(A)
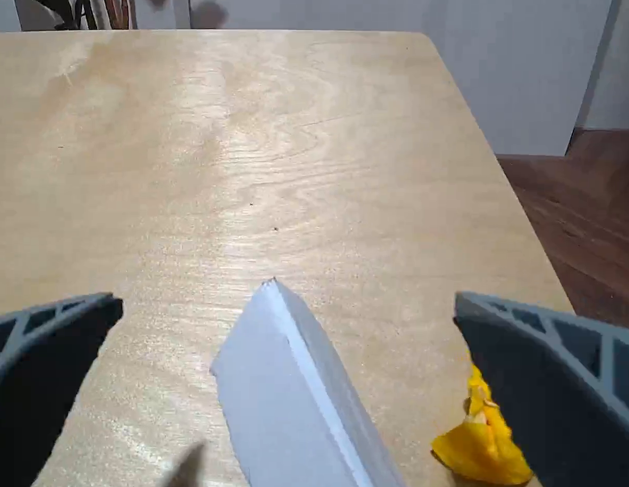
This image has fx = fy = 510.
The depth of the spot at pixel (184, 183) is 29 centimetres.
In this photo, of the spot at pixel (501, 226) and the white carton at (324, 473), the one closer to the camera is the white carton at (324, 473).
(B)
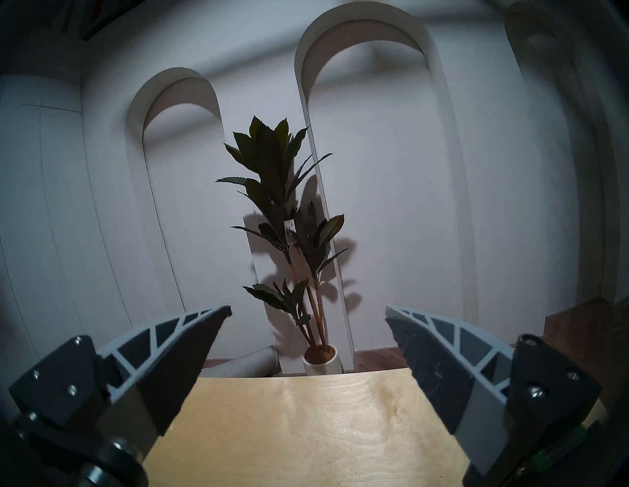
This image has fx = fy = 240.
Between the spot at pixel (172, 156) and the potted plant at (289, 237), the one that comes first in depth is the potted plant at (289, 237).
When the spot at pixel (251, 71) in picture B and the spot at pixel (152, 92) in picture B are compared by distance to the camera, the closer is the spot at pixel (251, 71) in picture B.
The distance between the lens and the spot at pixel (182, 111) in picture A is 36 centimetres.
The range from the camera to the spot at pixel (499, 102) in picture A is 156 centimetres.
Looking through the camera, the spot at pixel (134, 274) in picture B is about 168 centimetres away.
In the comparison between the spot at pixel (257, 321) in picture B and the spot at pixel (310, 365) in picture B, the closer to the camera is the spot at pixel (310, 365) in picture B.
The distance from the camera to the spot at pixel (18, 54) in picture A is 43 centimetres.
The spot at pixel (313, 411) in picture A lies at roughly 14 centimetres from the camera.
